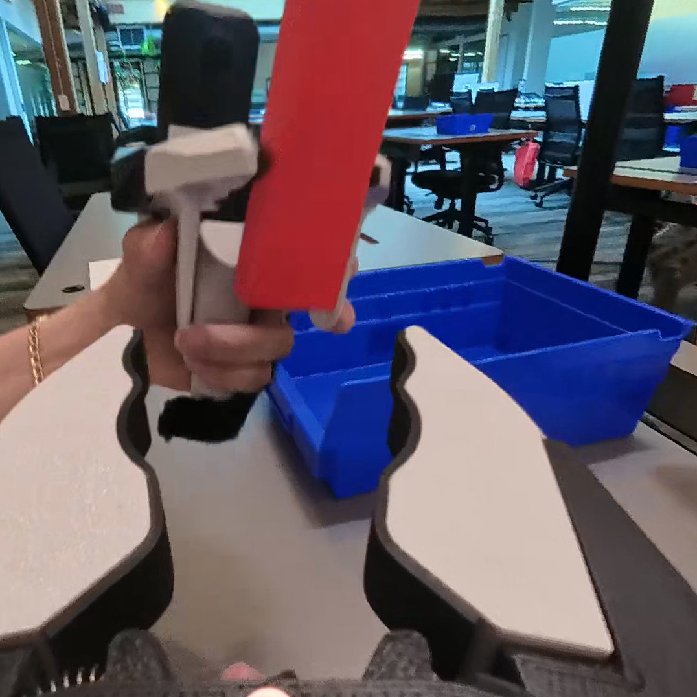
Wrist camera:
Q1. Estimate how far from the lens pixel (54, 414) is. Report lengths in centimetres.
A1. Its depth is about 8.7 centimetres.

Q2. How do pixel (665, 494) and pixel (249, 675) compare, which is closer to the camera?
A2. Pixel (249, 675) is the nearer one.

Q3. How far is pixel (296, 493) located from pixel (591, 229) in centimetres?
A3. roughly 71.2 centimetres

